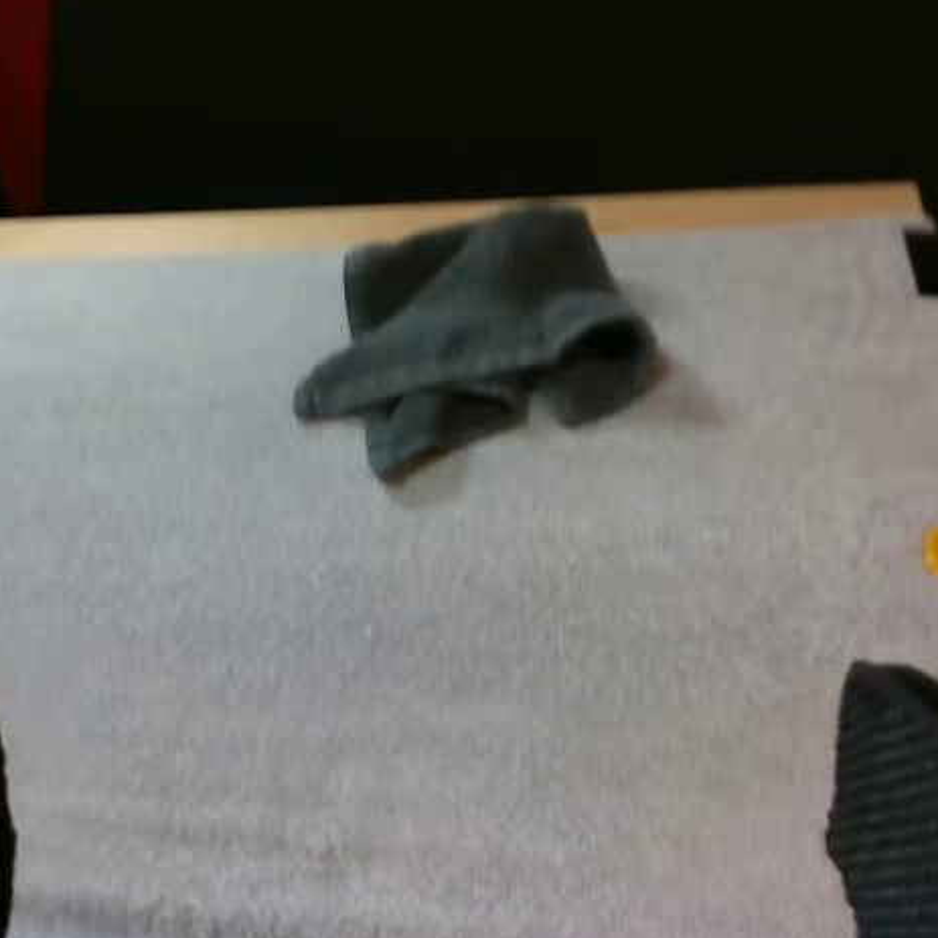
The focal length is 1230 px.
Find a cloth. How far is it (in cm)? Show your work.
Location: (497, 308)
Edges: (300, 385), (616, 293)
Apparent size = sqrt((616 - 300)^2 + (385 - 293)^2) = 329 px
Actual size ≈ 18.3 cm
Depth = focal length * actual size / apparent size = 1230 * 18.3 / 329 = 68.4 cm
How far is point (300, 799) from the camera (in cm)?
50.1
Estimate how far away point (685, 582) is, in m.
0.555
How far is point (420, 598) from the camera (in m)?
0.575
